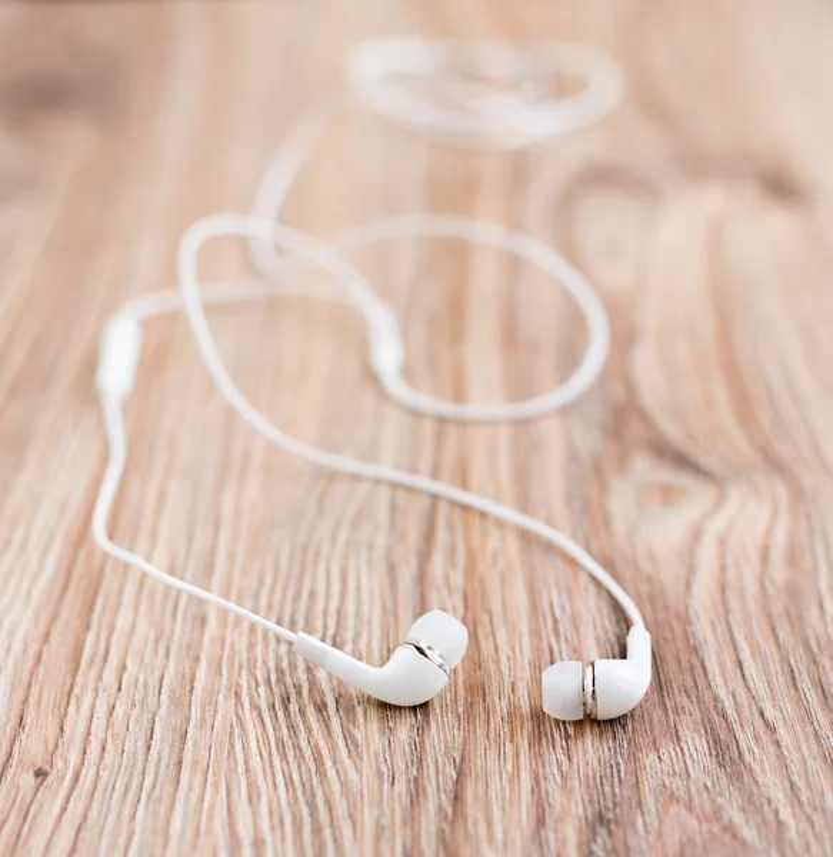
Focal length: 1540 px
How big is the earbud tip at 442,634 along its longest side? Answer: 0.012 m or so.
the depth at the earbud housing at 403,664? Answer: Looks like 0.315 m.
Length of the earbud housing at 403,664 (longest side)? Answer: 0.033 m, roughly.
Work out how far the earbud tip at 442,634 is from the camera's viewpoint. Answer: The depth is 0.320 m.
